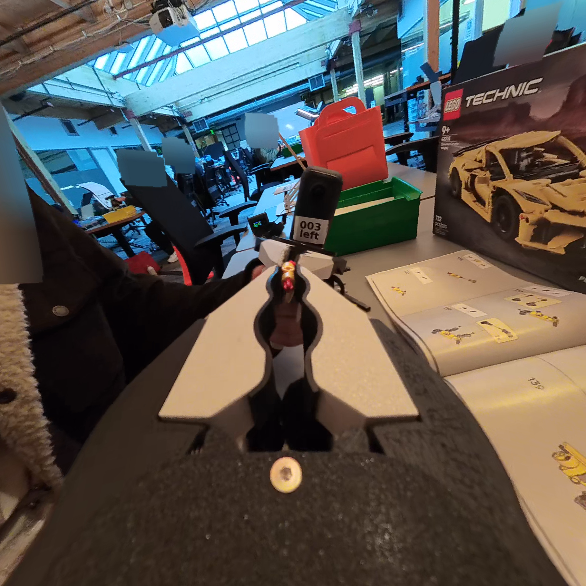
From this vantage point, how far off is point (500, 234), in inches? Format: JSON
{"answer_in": 16.4}
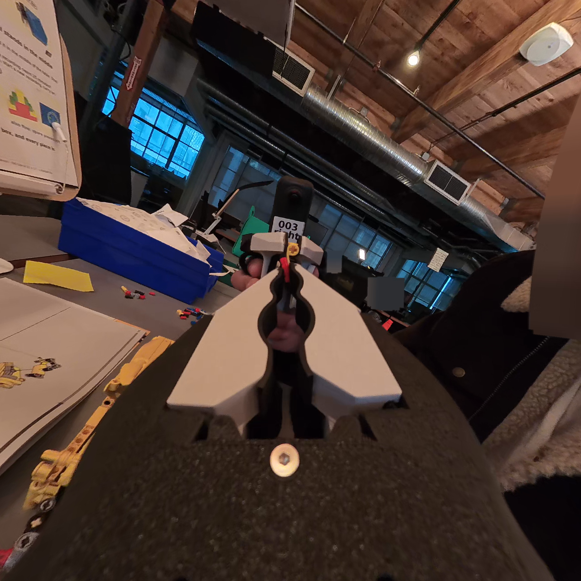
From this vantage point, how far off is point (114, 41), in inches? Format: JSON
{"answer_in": 21.1}
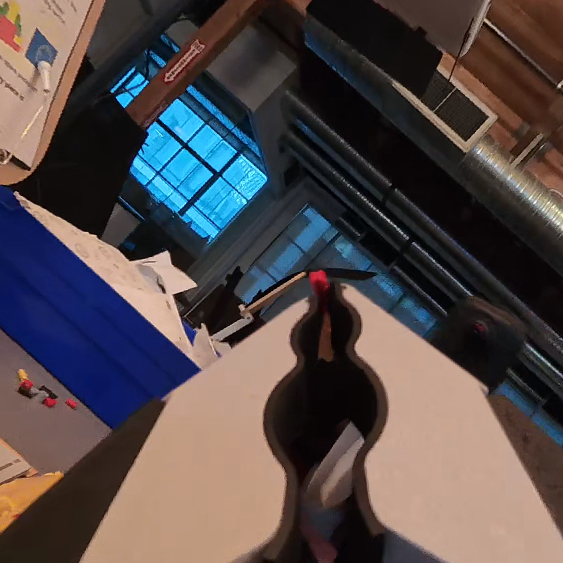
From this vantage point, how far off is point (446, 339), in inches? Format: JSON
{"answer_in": 11.5}
